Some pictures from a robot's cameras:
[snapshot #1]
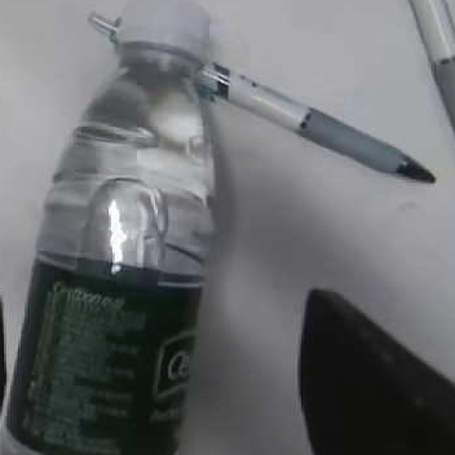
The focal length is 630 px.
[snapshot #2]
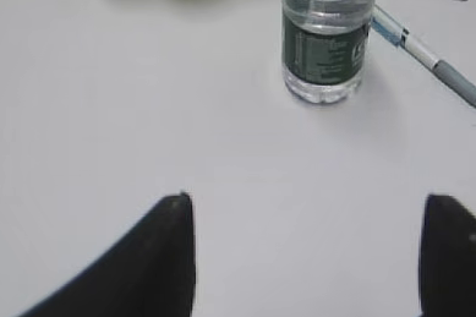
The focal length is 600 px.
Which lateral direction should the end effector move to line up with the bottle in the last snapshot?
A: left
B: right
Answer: B: right
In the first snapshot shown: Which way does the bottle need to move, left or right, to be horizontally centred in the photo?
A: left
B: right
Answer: B: right
